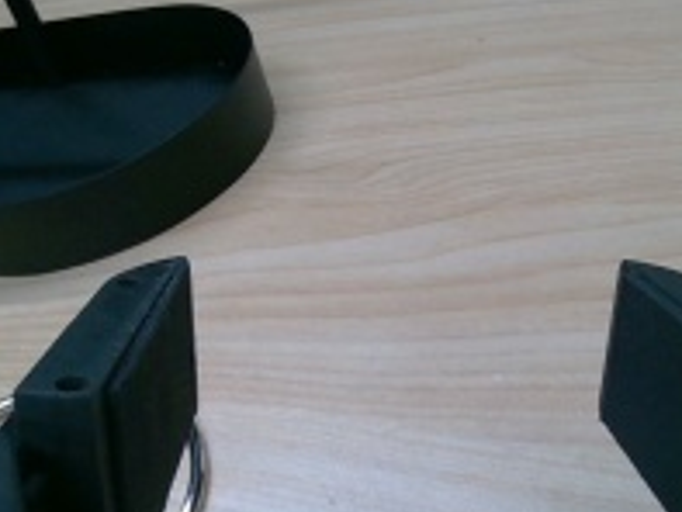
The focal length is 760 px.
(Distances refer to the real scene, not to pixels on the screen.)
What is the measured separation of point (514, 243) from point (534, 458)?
7.4 cm

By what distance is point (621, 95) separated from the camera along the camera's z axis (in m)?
0.265

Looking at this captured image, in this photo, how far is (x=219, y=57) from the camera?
0.352 meters

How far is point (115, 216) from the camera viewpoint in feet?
0.835

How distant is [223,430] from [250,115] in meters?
0.137

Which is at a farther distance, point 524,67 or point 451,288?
point 524,67

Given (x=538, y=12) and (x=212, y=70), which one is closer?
(x=538, y=12)

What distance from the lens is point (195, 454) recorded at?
0.594 ft

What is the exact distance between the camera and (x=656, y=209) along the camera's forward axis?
215 mm

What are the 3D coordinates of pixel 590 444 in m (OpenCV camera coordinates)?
(0.054, 0.041, 0.161)

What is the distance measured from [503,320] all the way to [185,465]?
0.088 metres

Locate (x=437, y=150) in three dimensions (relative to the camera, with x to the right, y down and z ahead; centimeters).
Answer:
(3.4, -3.7, 26.5)

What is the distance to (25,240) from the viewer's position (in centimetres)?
25.4

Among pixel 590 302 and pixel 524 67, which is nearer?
pixel 590 302

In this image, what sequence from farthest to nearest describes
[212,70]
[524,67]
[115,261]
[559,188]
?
[212,70] → [524,67] → [115,261] → [559,188]

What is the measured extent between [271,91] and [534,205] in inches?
5.87

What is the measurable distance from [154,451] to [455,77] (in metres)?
0.250

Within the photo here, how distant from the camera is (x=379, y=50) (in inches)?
13.42

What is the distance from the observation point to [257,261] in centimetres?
24.0

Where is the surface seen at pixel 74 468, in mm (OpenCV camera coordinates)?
(-25, 20, 69)

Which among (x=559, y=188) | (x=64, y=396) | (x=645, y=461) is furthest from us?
(x=559, y=188)

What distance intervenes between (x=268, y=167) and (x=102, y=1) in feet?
0.956

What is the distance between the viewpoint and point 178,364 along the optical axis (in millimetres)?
94
